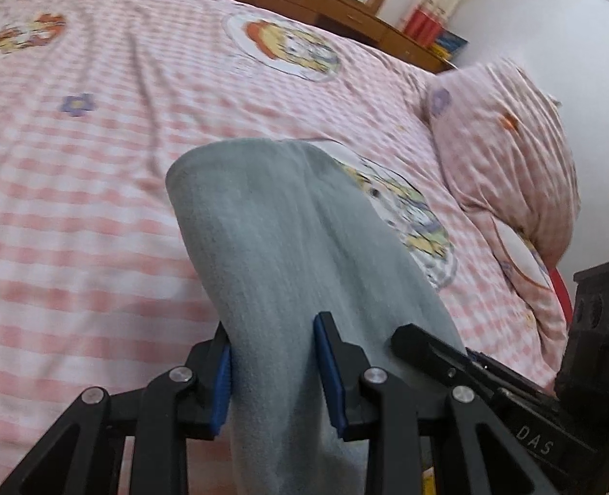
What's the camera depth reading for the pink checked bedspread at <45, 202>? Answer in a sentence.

The pink checked bedspread at <45, 202> sits about 7.4 inches away.

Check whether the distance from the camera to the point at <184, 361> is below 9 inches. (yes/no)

yes

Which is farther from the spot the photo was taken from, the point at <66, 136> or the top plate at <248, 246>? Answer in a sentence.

I don't see the top plate anywhere in the frame.

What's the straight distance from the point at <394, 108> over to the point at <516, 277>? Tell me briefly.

approx 23.6 inches

